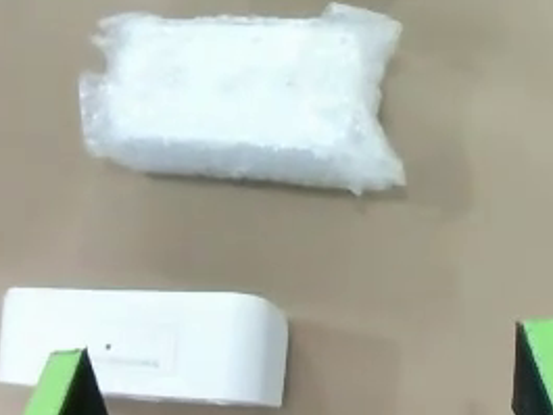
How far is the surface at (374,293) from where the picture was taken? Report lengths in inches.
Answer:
15.3 in
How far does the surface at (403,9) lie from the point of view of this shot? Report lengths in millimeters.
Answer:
441 mm
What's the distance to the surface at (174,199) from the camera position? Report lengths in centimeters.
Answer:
43.4 cm
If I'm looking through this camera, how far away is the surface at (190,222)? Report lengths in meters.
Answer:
0.427 m
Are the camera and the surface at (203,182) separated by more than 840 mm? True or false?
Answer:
False
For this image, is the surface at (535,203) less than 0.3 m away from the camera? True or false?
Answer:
False
